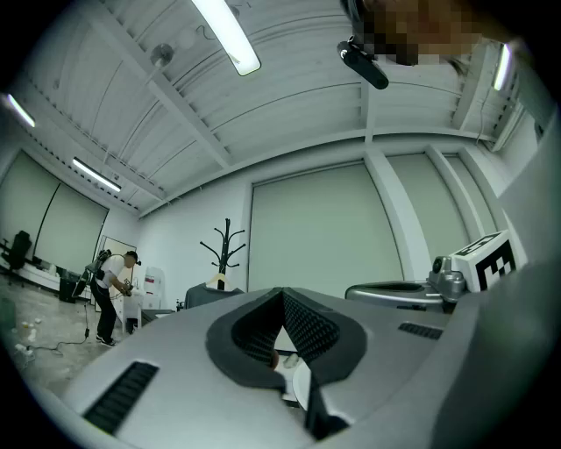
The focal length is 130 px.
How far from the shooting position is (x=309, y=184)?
65.23 inches

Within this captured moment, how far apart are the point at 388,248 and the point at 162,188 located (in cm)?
402.2

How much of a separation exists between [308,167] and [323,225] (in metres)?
0.85

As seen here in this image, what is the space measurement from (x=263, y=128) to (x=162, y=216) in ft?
9.73

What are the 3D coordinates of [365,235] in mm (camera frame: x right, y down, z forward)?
(865, 110, 1218)

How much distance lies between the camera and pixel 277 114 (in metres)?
1.30

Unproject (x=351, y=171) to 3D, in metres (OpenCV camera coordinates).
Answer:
(0.916, -0.693, 1.531)

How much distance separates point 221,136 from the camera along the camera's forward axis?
4.963 ft

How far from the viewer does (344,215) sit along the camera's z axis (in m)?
1.37

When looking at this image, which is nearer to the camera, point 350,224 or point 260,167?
point 350,224

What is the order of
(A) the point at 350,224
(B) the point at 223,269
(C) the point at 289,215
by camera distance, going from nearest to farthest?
(B) the point at 223,269, (A) the point at 350,224, (C) the point at 289,215

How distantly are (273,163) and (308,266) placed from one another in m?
1.42

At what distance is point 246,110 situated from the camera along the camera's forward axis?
1226 millimetres

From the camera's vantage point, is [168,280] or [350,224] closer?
[350,224]

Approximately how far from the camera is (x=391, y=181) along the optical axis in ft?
3.71

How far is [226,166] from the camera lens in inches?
69.08

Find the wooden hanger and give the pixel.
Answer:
(215, 279)

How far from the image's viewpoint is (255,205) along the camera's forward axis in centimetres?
182.4
